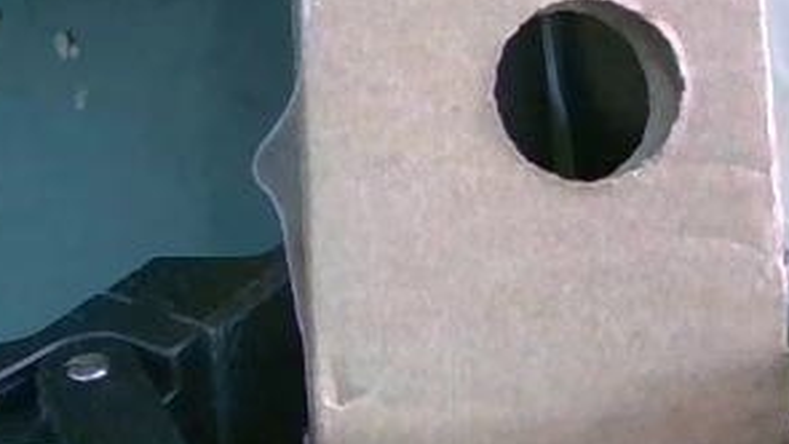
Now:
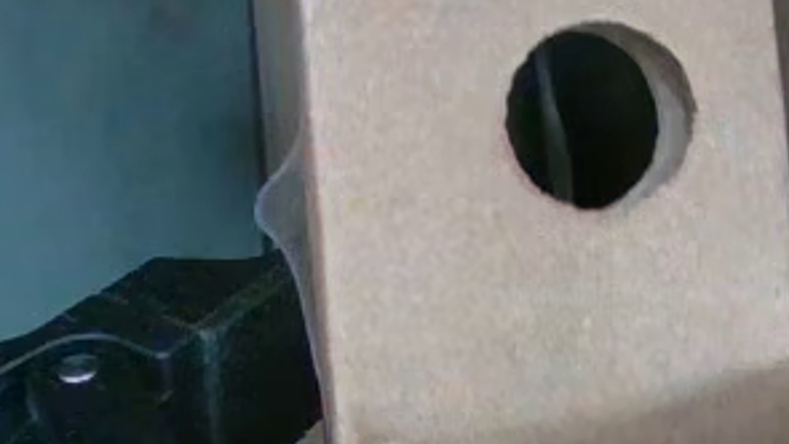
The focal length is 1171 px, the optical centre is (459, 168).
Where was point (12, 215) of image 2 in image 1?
[139, 216]
